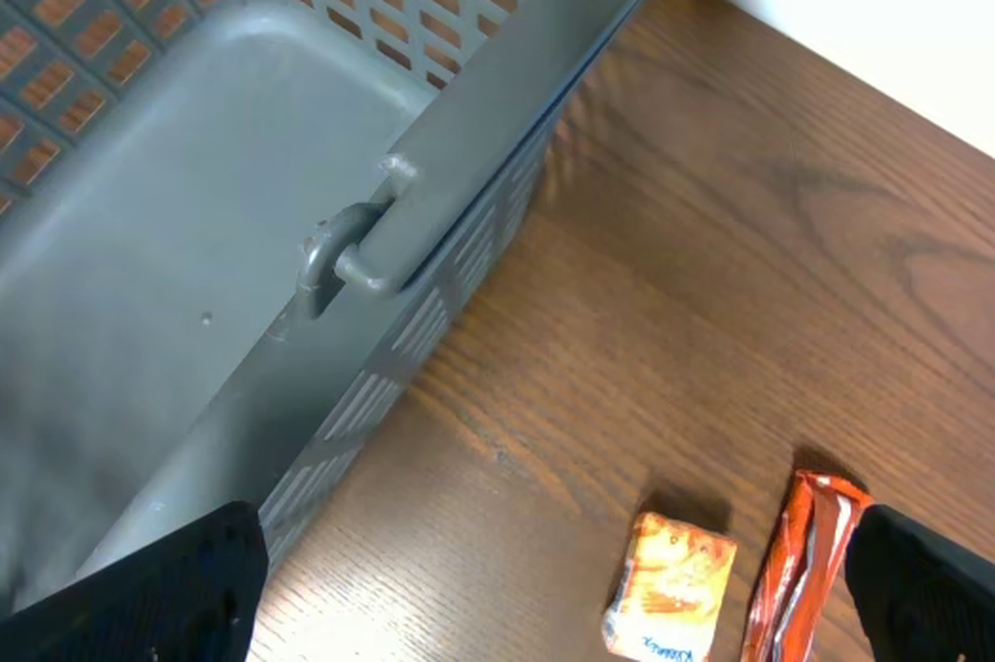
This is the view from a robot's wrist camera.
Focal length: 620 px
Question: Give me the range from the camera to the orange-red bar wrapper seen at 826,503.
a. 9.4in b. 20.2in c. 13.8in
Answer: c

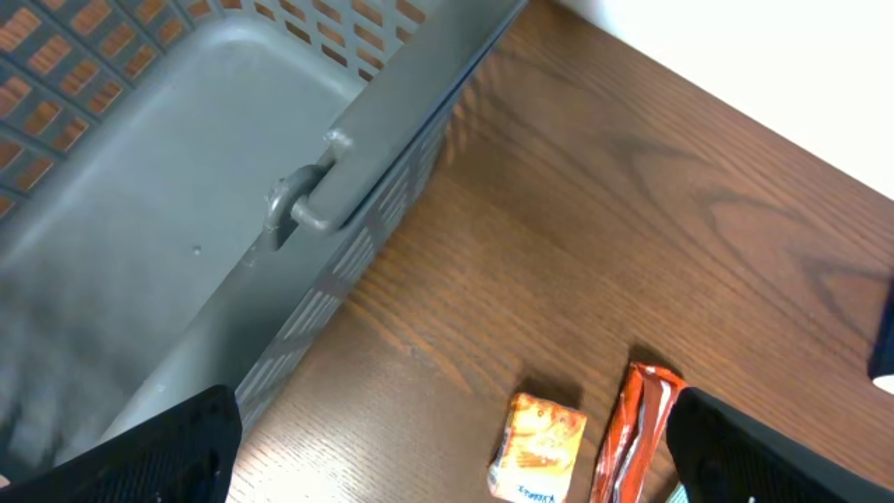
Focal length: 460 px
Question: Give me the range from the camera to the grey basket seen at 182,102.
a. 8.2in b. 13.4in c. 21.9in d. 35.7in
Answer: b

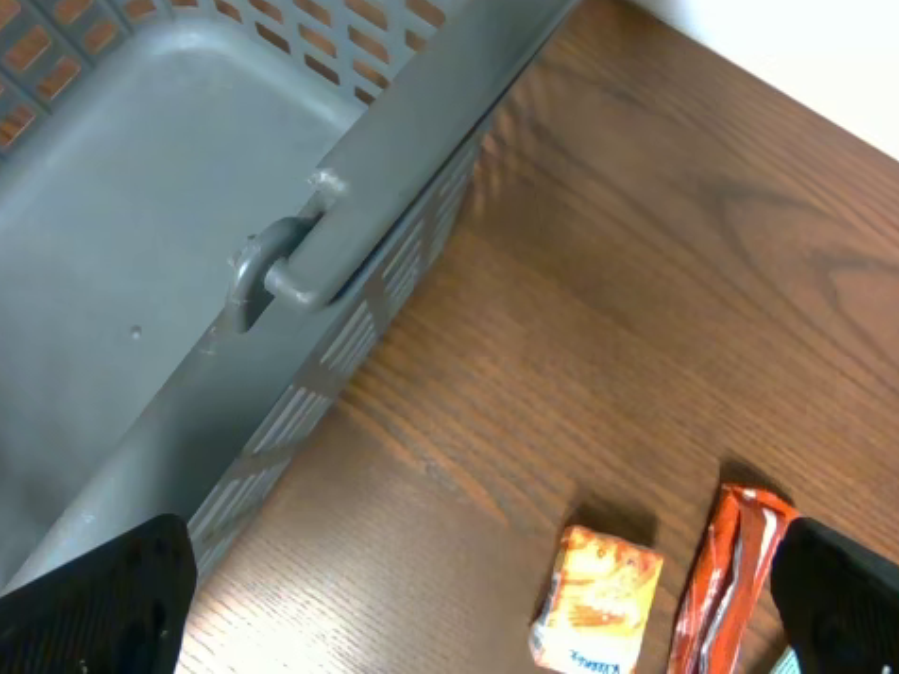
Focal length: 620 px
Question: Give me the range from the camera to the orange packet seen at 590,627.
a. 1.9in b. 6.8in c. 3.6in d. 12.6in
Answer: d

